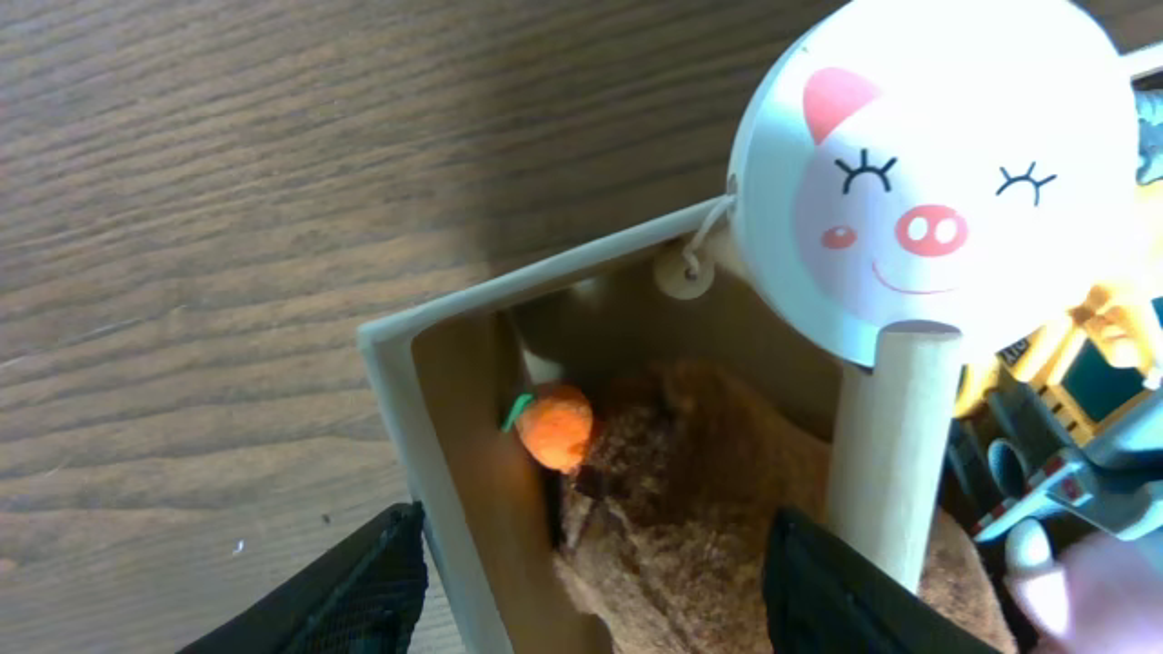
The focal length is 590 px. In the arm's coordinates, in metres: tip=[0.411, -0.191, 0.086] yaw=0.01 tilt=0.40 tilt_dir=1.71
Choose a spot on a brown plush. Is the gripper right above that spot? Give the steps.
Brown plush: pixel (693, 507)
Spot straight below the gripper: (593, 458)
Error right in the picture ≈ 0.022 m
Error up in the picture ≈ -0.005 m
Picture right, in the arm's axes = (cos(yaw), sin(yaw)) = (cos(0.01), sin(0.01)) = (1.000, 0.010)
Picture up, in the arm's axes = (-sin(yaw), cos(yaw)) = (-0.010, 1.000)
Move = error right × picture right + error up × picture up = 0.022 × (1.000, 0.010) + (-0.005) × (-0.010, 1.000) = (0.022, -0.005) m
Goal = tip + move = (0.411, -0.191) + (0.022, -0.005) = (0.433, -0.196) m
Length of the move = √(0.022² + (-0.005)²) = 0.023 m
Lined up (within 0.02 m)? 0.023 ≥ 0.02, so no
